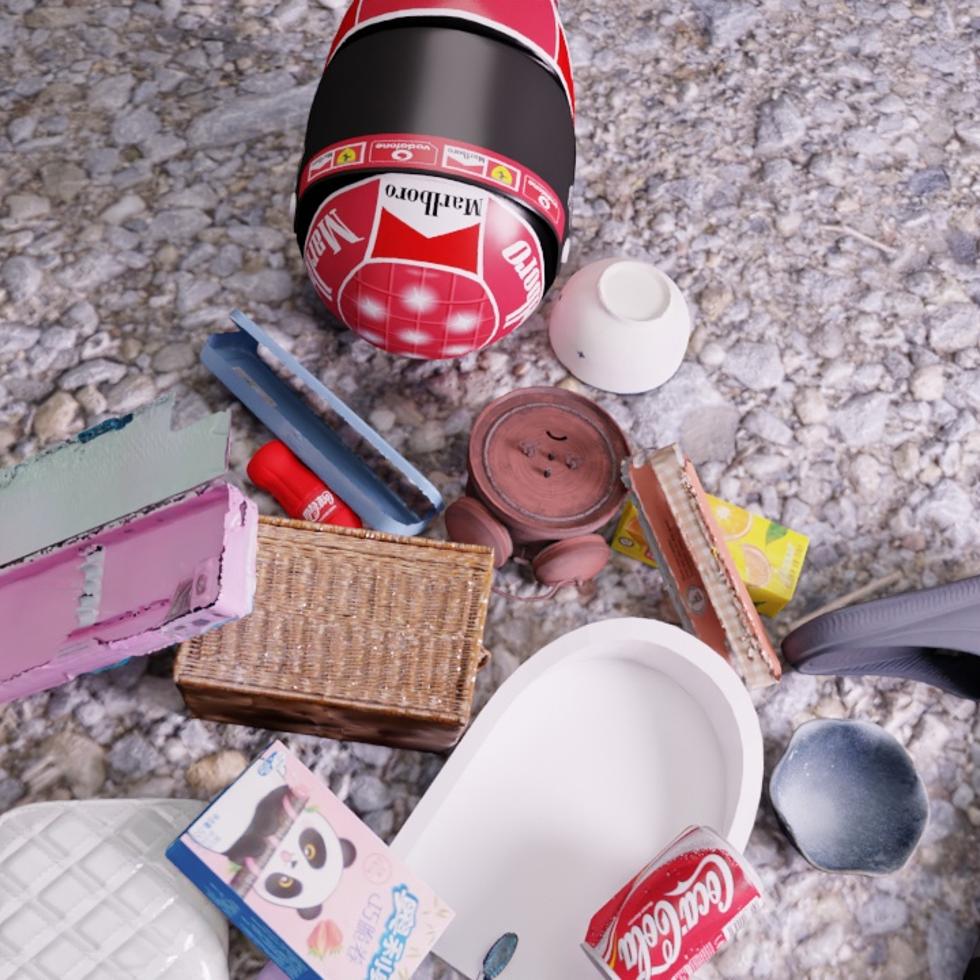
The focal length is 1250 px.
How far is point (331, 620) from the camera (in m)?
0.741
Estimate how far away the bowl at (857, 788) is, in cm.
84.3
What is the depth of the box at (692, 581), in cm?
87.6
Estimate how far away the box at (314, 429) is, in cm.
89.3
